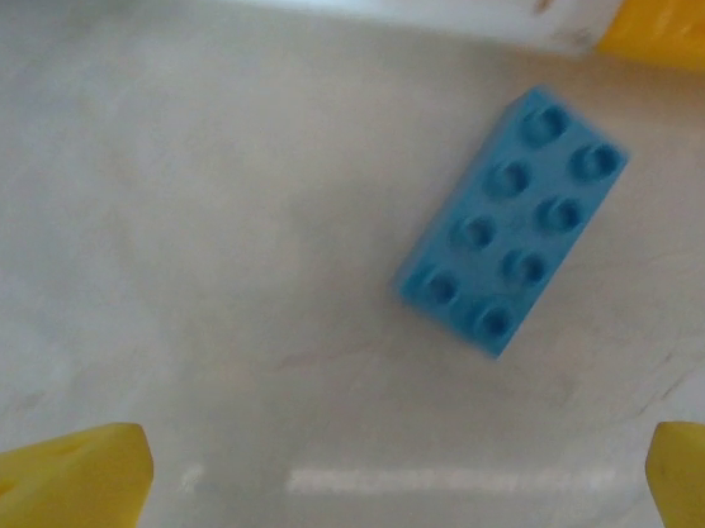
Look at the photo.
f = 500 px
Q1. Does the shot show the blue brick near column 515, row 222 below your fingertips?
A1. no

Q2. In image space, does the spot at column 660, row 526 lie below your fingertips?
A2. yes

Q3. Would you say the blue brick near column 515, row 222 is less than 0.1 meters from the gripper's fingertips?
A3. yes

